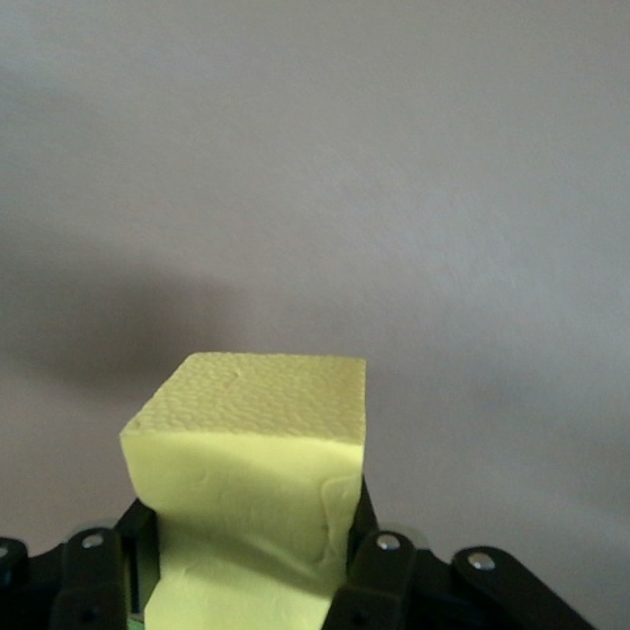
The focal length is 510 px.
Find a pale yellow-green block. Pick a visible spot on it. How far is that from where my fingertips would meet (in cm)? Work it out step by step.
Where the fingertips would meet: pixel (258, 513), depth ≈ 16.4 cm
Pale yellow-green block: pixel (243, 449), depth ≈ 11.5 cm
Forward = object depth − fingertip depth = 11.5 − 16.4 = -4.9 cm
Right of the fingertips ≈ 0.0 cm
Down from the fingertips ≈ -3.3 cm
Straight-line distance = √(forward² + right² + down²) = √((-4.9)² + 0.0² + (-3.3)²) = 5.9 cm
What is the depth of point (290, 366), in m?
0.154
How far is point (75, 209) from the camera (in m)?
0.237
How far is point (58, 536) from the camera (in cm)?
28.0
